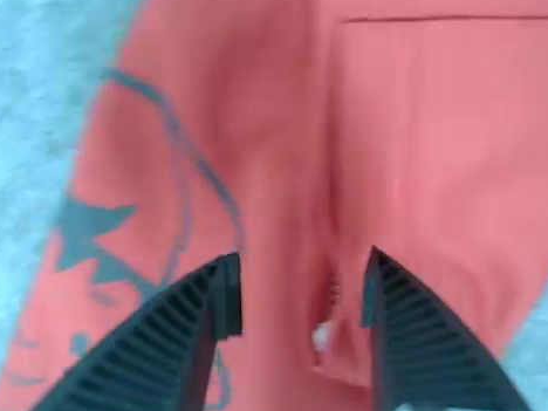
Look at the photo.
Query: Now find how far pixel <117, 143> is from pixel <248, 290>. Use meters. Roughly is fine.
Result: ~0.06 meters
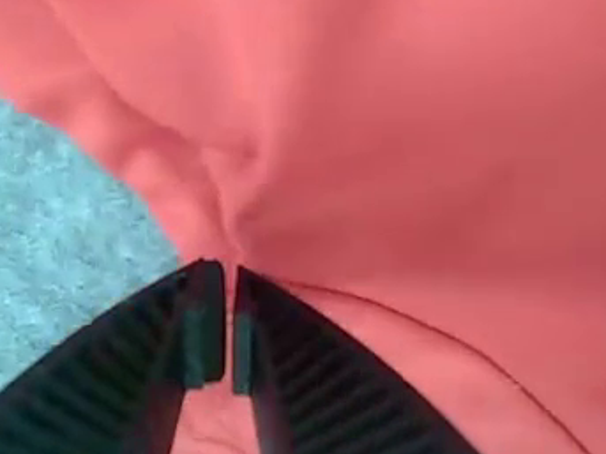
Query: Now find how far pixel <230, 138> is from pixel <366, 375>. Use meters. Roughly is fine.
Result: ~0.04 meters
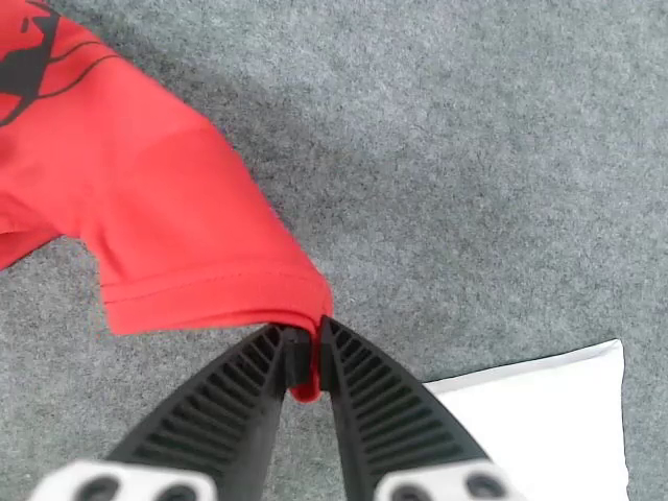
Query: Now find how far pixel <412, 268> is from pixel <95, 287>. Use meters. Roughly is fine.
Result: ~0.19 meters
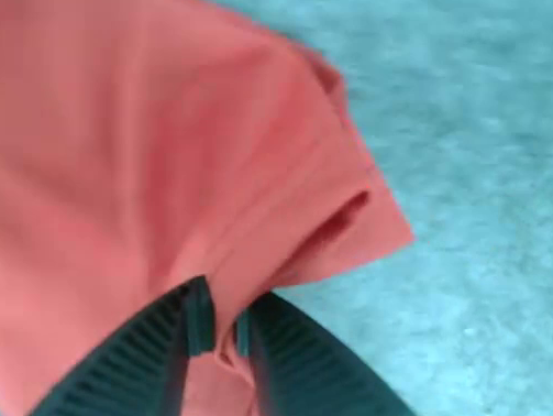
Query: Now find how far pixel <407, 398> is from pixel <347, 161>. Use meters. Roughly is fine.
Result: ~0.09 meters
